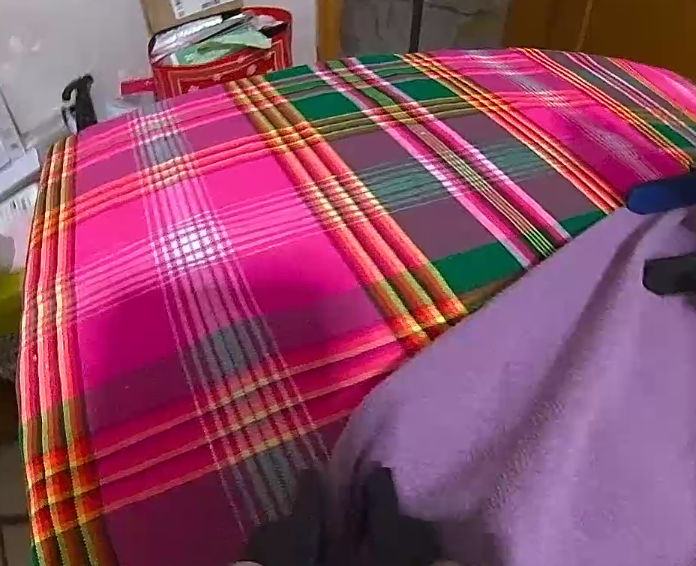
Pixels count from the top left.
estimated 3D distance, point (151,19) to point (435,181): 85.4 cm.
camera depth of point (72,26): 77.9 cm.
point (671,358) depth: 14.6 cm.
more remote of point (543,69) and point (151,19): Point (151,19).
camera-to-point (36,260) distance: 19.2 cm.
